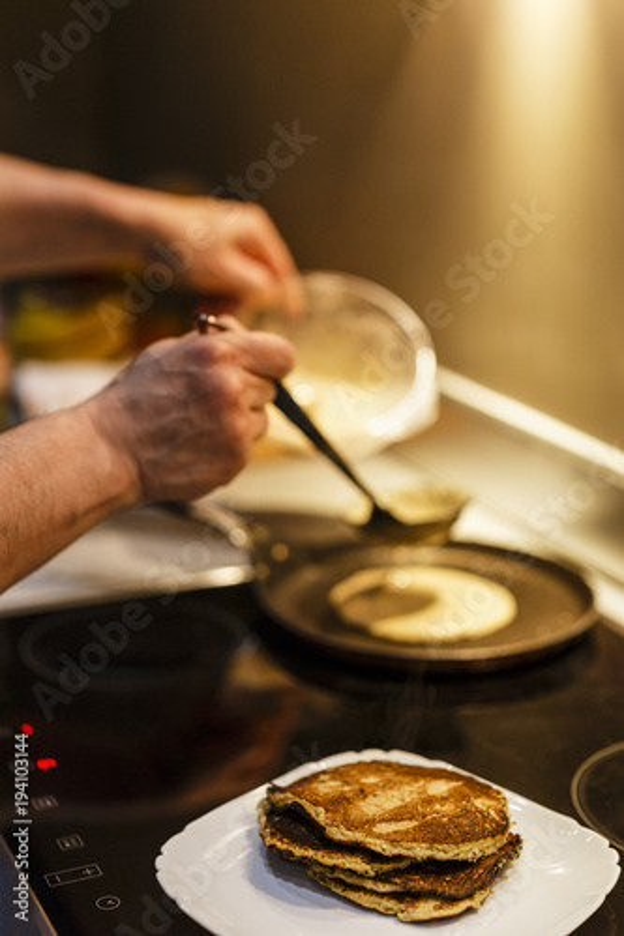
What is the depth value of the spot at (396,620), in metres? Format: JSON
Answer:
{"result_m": 1.183}
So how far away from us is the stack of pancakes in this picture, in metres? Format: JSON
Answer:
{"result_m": 0.886}
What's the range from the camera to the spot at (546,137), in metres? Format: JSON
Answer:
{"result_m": 1.309}
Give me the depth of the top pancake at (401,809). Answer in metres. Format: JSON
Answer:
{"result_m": 0.912}
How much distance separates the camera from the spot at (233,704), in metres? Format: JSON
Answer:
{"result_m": 1.100}
